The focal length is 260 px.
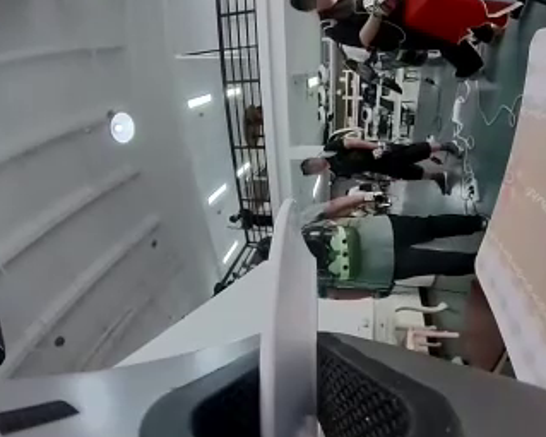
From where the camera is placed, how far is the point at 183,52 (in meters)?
4.77

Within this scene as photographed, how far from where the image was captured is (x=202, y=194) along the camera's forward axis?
23.028ft

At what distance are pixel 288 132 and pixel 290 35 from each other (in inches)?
69.59

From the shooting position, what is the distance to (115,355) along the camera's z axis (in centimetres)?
567.4

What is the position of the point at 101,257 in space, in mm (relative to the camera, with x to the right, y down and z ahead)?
(-3849, 895, 5390)

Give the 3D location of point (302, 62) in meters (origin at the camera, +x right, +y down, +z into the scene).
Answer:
(0.533, -3.207, 4.791)

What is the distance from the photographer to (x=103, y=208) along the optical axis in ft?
17.43

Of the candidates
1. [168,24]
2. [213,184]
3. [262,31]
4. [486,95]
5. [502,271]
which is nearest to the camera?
[502,271]

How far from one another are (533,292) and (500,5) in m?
1.10

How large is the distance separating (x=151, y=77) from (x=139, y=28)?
1.10 m

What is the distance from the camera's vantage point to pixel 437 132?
9.037ft

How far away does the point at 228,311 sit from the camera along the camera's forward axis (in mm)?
2970

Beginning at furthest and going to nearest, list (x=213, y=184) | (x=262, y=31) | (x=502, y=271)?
(x=213, y=184)
(x=262, y=31)
(x=502, y=271)

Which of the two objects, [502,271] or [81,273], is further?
[81,273]

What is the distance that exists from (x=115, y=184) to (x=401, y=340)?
6.03m

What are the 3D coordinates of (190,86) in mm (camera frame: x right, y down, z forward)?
(-2135, -3277, 6034)

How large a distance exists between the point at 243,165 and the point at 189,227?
2511 millimetres

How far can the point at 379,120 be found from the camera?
4.42 m

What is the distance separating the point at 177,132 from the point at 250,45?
8.564 feet

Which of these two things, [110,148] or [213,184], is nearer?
[110,148]

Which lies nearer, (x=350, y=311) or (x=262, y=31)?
(x=350, y=311)

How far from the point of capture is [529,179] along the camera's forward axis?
1.194 ft

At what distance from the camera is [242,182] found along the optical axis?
6144 mm
